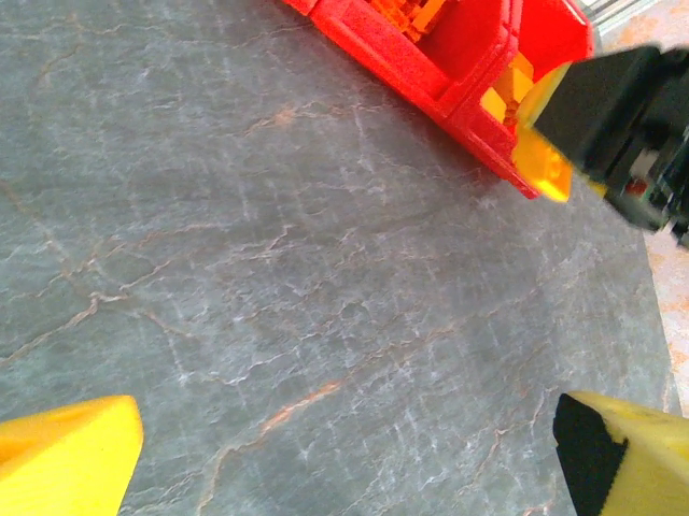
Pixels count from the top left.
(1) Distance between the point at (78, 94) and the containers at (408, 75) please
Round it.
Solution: approx. 20 cm
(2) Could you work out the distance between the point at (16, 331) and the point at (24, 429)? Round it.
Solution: approx. 12 cm
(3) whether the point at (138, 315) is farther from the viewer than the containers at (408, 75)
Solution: no
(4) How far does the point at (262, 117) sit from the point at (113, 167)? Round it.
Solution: approx. 9 cm
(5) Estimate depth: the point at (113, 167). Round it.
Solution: approx. 20 cm
